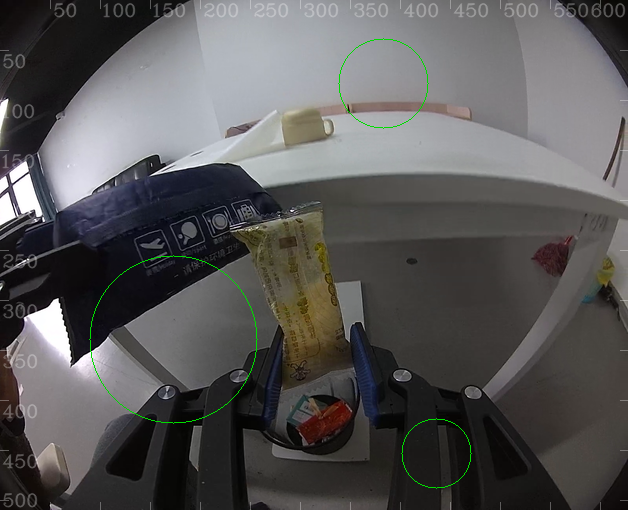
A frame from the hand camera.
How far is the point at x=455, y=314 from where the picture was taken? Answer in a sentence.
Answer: Its depth is about 0.902 m.
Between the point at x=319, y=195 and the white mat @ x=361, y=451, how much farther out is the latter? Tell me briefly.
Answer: Around 0.391 m, I think.
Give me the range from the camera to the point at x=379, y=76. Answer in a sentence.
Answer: I'd say 1.293 m.
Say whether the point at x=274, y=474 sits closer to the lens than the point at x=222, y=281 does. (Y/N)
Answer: Y
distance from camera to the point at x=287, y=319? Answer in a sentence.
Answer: The camera is 0.107 m from the point at x=287, y=319.
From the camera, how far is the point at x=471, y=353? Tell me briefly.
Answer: Roughly 0.746 m.
